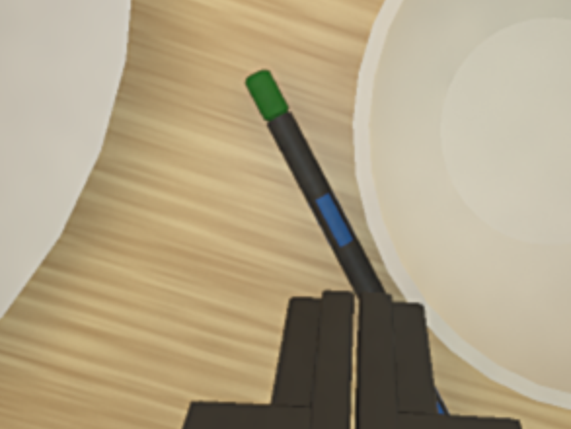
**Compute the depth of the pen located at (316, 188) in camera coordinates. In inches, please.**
The camera is 5.3 in from the pen located at (316, 188).

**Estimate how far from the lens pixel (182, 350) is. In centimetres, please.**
Roughly 15.1 cm.

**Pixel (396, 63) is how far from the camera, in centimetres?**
It's about 11.6 cm away.

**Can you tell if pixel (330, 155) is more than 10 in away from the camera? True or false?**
false

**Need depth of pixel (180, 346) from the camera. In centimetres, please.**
15.0 cm.

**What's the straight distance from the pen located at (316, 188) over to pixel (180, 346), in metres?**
Straight line: 0.054 m.

